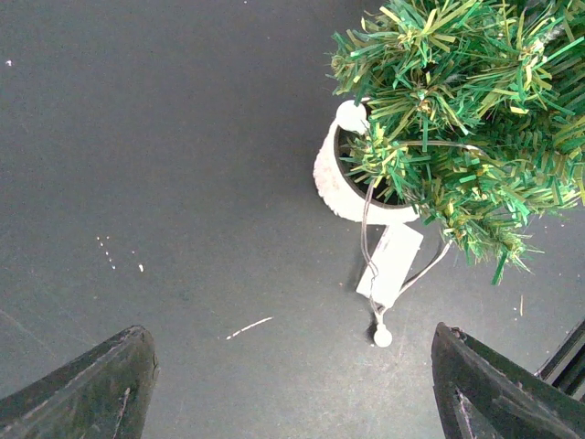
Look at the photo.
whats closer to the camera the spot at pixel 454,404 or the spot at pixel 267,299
The spot at pixel 454,404
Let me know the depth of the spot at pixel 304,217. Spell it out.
Thirteen inches
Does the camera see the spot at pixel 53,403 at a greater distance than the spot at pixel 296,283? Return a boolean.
False
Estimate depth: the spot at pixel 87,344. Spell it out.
Eleven inches
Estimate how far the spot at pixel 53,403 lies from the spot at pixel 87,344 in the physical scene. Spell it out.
Ten inches
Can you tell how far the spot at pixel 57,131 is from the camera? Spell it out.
Twelve inches
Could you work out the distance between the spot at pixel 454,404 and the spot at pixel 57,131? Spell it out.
Thirteen inches
